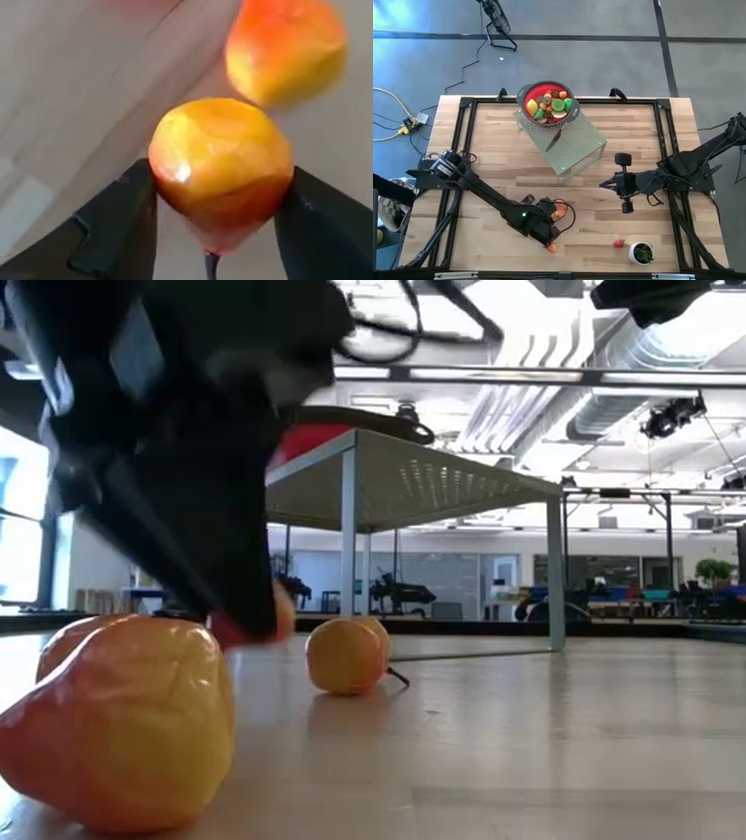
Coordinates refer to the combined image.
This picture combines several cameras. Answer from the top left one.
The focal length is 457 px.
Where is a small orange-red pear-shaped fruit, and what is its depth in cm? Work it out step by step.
Position in the image: (220, 163)
Edge pixels: (181, 215), (290, 160)
Apparent span = √((290 - 181)² + (215 - 160)²) = 122 px
True span ≈ 2.5 cm
Depth = focal length × true span / apparent span = 457 × 2.5 / 122 = 9.4 cm
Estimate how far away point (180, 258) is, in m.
0.13
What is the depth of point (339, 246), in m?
0.07
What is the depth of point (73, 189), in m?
0.13
